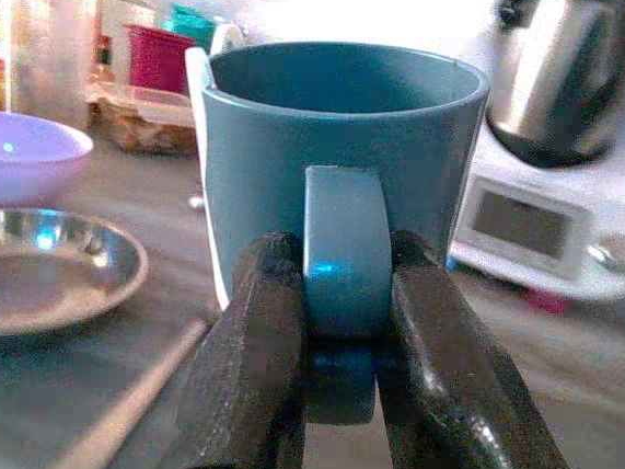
blue mug in frame - Y
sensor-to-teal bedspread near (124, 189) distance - Not found
